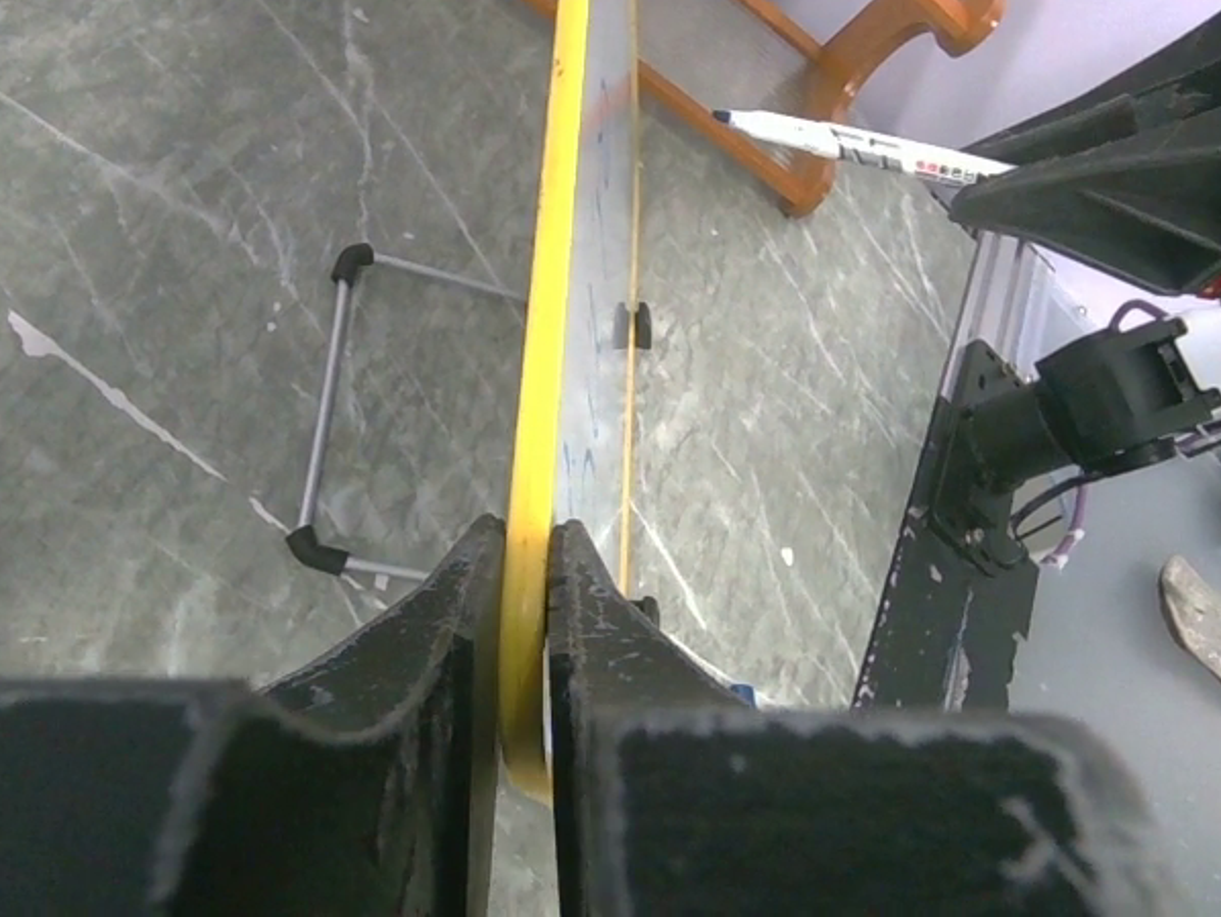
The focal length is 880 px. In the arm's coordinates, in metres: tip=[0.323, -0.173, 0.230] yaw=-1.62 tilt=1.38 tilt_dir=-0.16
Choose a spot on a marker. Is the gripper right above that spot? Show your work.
Marker: at (946, 166)
Spot straight below the gripper: (242, 713)
Error right in the picture ≈ 0.142 m
Error up in the picture ≈ 0.151 m
Picture right, in the arm's axes = (cos(yaw), sin(yaw)) = (cos(-1.62), sin(-1.62)) = (-0.049, -0.999)
Picture up, in the arm's axes = (-sin(yaw), cos(yaw)) = (0.999, -0.049)
Move = error right · picture right + error up · picture up = 0.142 · (-0.049, -0.999) + 0.151 · (0.999, -0.049) = (0.144, -0.149) m
New position = tip + move = (0.323, -0.173) + (0.144, -0.149) = (0.467, -0.322) m
Distance to move = √(0.144² + (-0.149)²) = 0.207 m
Lined up (within 0.02 m)? 0.207 ≥ 0.02, so no
